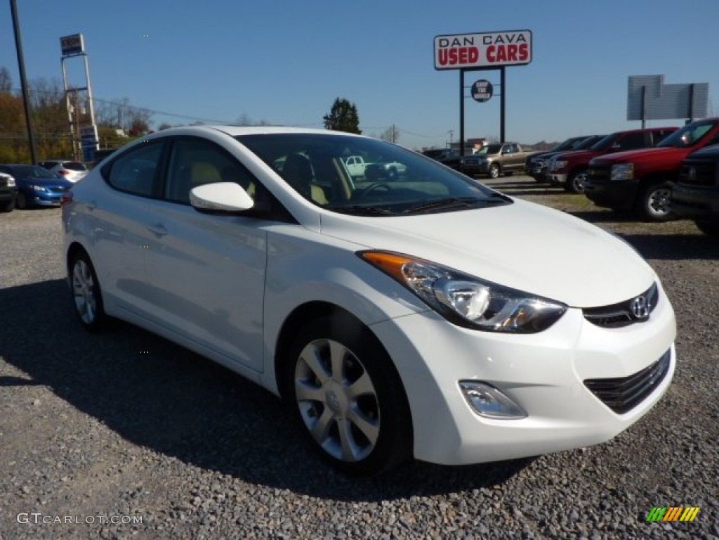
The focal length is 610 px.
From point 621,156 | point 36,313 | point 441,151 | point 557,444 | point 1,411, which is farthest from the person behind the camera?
point 441,151

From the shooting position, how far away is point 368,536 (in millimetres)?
2275

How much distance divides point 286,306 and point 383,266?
1.82 feet

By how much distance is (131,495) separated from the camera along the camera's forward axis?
8.41 ft

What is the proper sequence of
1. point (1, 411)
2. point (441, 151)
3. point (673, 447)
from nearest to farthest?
point (673, 447) < point (1, 411) < point (441, 151)

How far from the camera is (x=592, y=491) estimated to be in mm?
2527

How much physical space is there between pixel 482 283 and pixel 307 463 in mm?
1186

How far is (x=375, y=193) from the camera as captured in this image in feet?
10.7

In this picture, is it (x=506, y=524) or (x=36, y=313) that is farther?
(x=36, y=313)

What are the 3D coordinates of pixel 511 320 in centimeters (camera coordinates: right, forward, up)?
(57, 227, -19)

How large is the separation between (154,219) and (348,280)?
1746 mm

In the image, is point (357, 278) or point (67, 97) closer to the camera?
point (357, 278)

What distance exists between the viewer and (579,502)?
2453 millimetres

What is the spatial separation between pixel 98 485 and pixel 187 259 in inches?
48.7

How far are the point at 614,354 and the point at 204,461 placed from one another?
1.86m

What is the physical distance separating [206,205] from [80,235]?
2.13 m

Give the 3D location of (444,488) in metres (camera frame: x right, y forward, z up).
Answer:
(0.36, 2.58, -0.92)

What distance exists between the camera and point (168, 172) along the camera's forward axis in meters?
3.81

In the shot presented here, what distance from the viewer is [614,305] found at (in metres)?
2.45

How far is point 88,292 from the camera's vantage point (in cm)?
461

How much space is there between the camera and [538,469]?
2.71 m

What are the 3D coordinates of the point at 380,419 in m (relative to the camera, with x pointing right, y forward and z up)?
(0.09, 2.42, -0.59)

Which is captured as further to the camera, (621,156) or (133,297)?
(621,156)
